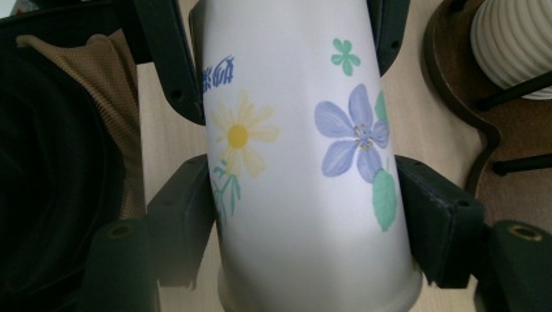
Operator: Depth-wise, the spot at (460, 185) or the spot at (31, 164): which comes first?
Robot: the spot at (460, 185)
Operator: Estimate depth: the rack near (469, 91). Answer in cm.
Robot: roughly 16.4 centimeters
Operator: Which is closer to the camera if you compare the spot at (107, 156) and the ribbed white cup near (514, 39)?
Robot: the ribbed white cup near (514, 39)
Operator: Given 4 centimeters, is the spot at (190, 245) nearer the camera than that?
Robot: nope
